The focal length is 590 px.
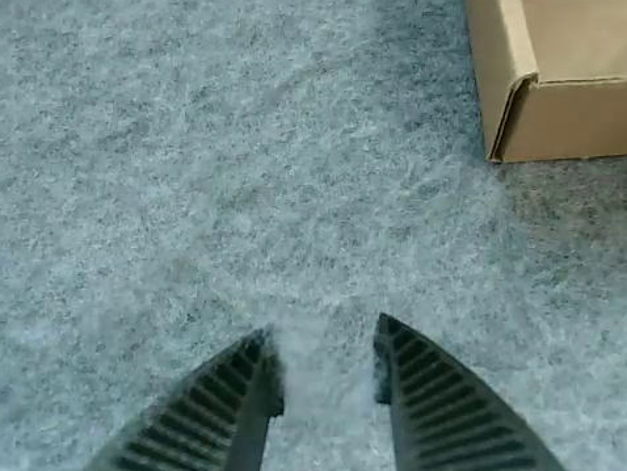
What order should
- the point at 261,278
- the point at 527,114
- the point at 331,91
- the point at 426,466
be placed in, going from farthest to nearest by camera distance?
the point at 331,91
the point at 261,278
the point at 527,114
the point at 426,466

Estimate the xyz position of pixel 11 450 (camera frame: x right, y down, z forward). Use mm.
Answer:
(-82, 58, 160)

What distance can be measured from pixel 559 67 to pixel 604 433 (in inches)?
4.35

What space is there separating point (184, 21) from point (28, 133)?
2.60 inches

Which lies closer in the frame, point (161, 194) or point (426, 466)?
point (426, 466)

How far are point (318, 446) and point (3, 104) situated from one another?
157 mm

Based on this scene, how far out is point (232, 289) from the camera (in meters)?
0.171

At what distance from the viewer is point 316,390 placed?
0.518 ft

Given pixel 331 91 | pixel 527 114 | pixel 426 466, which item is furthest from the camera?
pixel 331 91

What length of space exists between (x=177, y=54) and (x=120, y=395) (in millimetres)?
115

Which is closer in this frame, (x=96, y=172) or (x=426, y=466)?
(x=426, y=466)

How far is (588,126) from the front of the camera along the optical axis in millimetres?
157

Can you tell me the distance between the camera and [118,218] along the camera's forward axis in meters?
0.184

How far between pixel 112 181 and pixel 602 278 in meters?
0.148

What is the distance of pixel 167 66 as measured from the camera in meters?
0.205

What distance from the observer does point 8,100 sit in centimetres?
20.7

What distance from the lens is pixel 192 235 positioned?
179 mm

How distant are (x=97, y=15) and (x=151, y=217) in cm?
8.7

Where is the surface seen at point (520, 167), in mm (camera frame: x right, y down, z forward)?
(61, -20, 177)

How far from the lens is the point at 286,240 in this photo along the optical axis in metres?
0.175

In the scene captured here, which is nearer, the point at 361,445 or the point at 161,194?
the point at 361,445

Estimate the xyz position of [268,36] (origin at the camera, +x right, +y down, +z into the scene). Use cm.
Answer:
(-1.6, -6.9, 20.6)

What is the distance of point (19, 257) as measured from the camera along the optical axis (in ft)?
0.599
